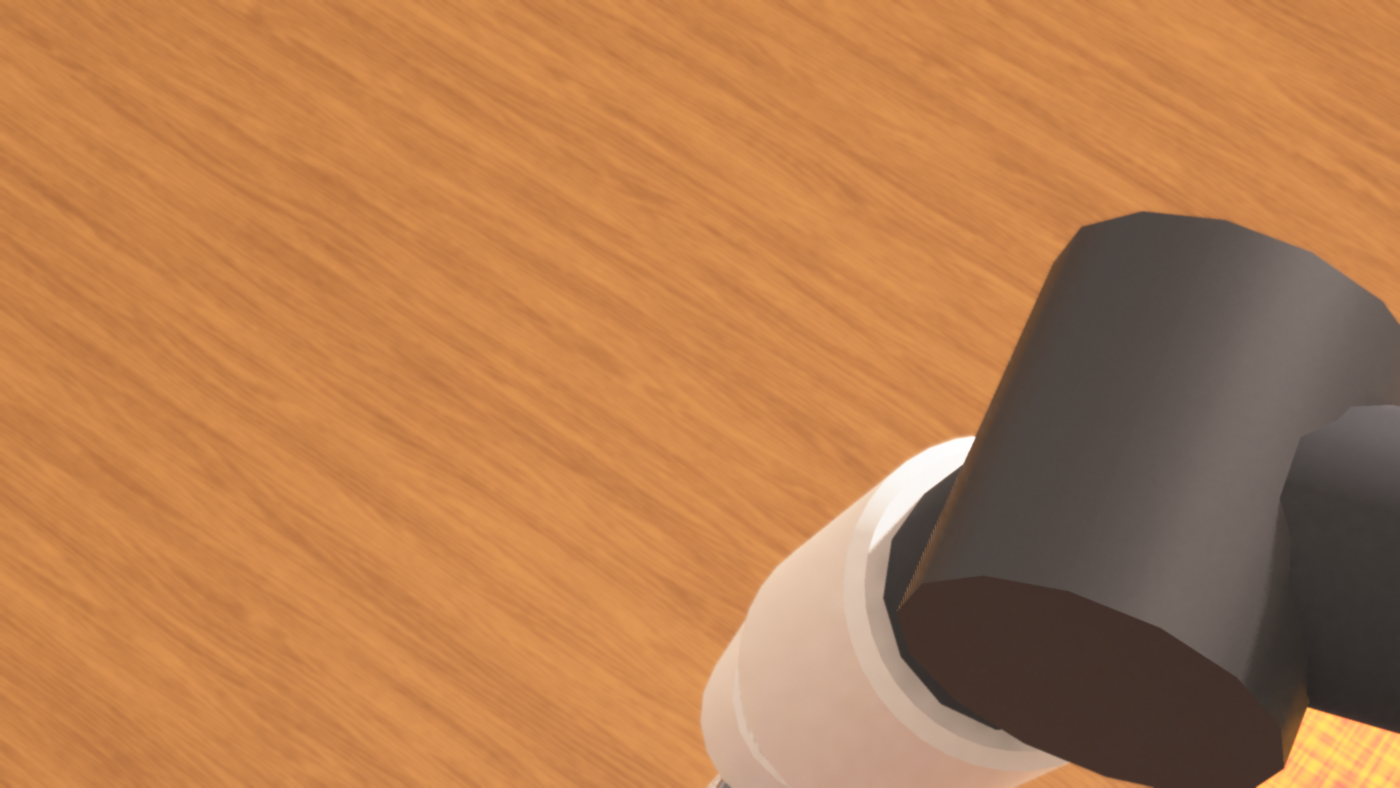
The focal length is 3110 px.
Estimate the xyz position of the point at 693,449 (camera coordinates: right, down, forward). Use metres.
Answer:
(-0.004, 0.035, 1.939)

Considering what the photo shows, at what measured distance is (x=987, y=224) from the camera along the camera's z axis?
201.5cm

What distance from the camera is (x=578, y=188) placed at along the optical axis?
202.6cm

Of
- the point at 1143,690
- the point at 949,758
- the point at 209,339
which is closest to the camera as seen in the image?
the point at 1143,690

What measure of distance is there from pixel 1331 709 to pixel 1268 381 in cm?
5.3

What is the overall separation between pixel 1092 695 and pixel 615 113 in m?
1.590

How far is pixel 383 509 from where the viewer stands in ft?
6.298

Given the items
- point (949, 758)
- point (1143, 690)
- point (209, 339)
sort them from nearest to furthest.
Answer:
point (1143, 690)
point (949, 758)
point (209, 339)

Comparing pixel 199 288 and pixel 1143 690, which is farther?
pixel 199 288

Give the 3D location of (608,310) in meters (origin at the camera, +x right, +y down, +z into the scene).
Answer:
(-0.058, -0.053, 1.985)

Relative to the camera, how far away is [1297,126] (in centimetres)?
205.0

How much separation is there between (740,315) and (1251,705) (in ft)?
5.001

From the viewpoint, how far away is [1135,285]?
0.485 meters

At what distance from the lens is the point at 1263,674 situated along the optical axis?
462 millimetres

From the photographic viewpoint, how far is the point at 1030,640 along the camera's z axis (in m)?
0.477

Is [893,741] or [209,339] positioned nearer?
[893,741]

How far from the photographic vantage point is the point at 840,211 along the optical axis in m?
2.019

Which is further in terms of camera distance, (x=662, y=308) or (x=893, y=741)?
(x=662, y=308)

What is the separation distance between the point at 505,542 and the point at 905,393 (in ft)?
0.883

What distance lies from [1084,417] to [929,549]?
0.110ft

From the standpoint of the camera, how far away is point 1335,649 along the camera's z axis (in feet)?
1.537

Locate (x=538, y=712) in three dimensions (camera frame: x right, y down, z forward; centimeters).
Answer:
(-9.6, 19.0, 185.8)

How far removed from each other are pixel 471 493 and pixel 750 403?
18.4 centimetres
